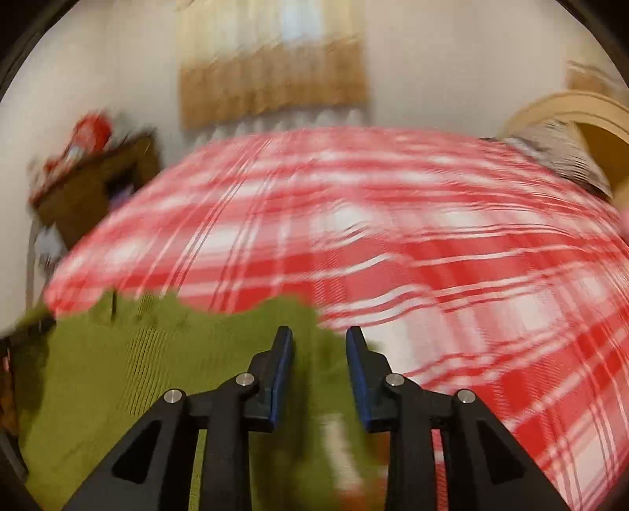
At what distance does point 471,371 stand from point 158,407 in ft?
0.56

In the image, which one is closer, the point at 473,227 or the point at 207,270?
the point at 207,270

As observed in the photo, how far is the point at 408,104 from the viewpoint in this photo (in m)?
1.45

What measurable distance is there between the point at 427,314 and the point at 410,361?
0.121ft

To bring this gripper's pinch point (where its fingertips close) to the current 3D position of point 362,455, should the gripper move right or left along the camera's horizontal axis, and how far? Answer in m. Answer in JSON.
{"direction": "right", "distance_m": 0.022}

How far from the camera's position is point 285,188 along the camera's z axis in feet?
1.17

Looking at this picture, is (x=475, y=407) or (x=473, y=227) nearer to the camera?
(x=475, y=407)

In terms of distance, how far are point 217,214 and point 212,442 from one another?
30.6 cm

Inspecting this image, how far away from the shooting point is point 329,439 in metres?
0.10

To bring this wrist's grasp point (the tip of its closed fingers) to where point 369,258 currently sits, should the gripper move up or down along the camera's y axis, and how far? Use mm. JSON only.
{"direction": "up", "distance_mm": 46}

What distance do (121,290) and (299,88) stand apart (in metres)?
1.77

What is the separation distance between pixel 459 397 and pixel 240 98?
1.95 meters

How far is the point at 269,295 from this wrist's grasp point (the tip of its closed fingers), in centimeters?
7.2

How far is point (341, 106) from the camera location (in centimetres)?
150.7

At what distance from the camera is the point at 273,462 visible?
0.09 m

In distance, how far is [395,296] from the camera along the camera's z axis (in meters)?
0.18

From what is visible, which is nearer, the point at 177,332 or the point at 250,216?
the point at 177,332

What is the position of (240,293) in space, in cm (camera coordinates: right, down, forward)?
(-6.3, 2.0, 19.1)

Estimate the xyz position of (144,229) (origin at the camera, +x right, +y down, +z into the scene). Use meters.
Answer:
(-0.263, -0.062, 0.295)

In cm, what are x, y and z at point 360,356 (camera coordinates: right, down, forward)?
(1.8, 3.6, 9.4)

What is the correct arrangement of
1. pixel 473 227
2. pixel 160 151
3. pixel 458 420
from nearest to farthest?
pixel 458 420 → pixel 473 227 → pixel 160 151

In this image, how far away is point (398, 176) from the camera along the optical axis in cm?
38.6

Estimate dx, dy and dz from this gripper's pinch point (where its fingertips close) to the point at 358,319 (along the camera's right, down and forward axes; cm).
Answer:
(2.9, -0.1, 3.8)

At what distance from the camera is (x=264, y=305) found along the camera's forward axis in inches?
6.90

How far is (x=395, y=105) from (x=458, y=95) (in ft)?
1.97

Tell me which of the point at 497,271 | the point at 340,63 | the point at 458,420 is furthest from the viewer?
the point at 340,63

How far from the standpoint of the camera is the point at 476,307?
16.3 cm
